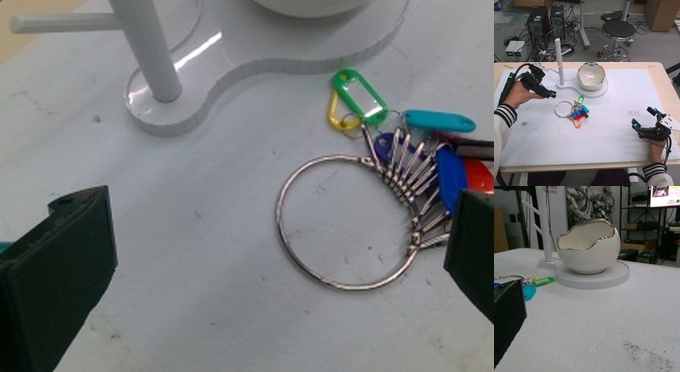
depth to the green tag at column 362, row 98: 24.6 centimetres
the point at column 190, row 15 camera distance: 26.3 centimetres
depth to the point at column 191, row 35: 25.6 centimetres
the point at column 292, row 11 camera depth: 23.0 centimetres
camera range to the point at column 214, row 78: 24.3 centimetres
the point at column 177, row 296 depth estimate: 20.9 centimetres
